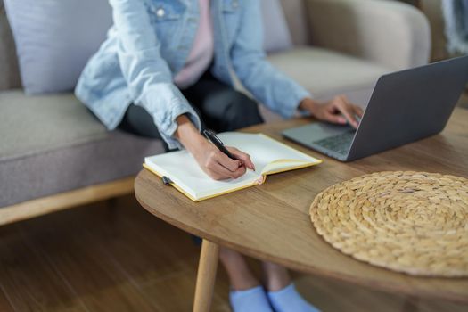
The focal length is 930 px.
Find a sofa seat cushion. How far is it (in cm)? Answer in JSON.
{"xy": [327, 70], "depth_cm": 246.0}
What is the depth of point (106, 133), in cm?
195.6
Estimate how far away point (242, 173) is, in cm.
151.9
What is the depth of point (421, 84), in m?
1.598
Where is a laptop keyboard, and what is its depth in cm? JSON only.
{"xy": [338, 143], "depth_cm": 171.7}
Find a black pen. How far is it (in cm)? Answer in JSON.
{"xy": [217, 143], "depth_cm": 154.8}
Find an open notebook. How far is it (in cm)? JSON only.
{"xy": [245, 143], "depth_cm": 168.1}
